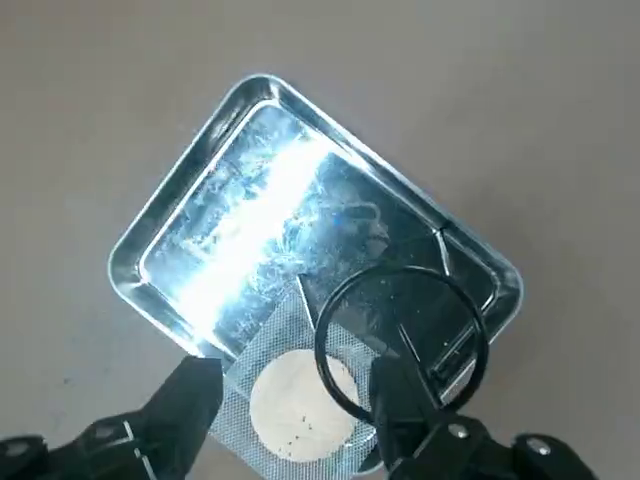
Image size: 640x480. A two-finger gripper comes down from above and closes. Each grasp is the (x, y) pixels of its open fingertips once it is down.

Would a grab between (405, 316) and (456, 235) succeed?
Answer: No

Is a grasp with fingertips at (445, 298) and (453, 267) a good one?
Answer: Yes

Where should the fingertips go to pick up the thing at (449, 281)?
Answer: [[386, 259], [475, 294]]

